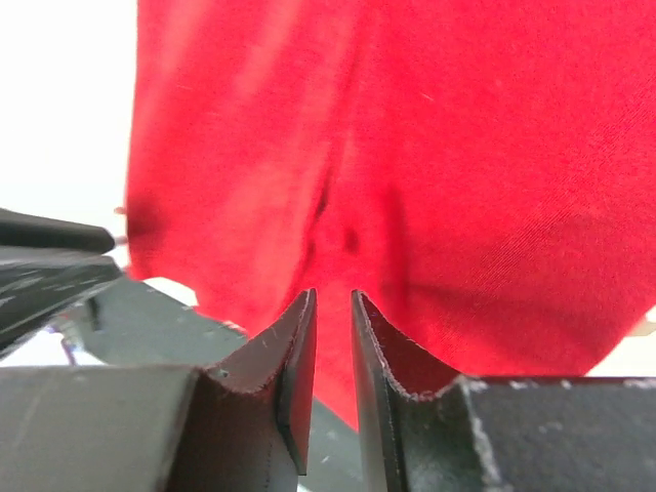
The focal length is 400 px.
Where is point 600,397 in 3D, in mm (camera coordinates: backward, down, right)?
(-32, 12, 21)

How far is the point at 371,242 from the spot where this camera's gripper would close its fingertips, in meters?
0.03

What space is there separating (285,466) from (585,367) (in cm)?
12.7

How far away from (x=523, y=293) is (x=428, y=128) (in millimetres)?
68

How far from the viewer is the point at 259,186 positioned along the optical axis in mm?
186

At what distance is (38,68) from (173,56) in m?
0.13

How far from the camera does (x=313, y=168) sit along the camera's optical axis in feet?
0.54

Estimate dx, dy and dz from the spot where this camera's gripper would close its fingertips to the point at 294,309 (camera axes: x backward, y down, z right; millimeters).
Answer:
(27, -1, -11)

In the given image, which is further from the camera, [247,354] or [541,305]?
[541,305]

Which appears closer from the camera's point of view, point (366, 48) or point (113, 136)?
point (366, 48)

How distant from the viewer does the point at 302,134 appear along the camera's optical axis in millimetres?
163

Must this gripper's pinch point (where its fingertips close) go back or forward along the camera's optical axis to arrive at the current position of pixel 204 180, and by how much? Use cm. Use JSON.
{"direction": "forward", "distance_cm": 5.3}

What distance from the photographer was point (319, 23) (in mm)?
143

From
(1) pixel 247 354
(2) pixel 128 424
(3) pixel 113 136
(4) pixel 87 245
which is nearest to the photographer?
(2) pixel 128 424

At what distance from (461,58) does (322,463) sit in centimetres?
23.9

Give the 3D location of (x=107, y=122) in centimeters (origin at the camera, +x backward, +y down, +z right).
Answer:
(-23.5, -7.7, -13.5)

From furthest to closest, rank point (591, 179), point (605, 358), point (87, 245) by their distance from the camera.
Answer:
1. point (87, 245)
2. point (605, 358)
3. point (591, 179)

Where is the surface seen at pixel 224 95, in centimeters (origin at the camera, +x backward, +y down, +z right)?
(-17.8, -6.9, -4.9)

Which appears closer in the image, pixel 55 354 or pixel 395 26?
pixel 395 26

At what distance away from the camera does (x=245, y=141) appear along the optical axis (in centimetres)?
18.1

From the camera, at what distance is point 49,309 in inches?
7.47

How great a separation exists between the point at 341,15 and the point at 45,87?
0.22 m

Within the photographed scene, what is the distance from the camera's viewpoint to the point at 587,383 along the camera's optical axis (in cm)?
3.3

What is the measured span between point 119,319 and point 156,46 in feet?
0.75

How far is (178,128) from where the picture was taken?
0.20 m

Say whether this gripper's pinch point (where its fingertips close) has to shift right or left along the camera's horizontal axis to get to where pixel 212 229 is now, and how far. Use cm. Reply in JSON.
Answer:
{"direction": "left", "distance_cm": 6.4}

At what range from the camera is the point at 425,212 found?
15.1cm
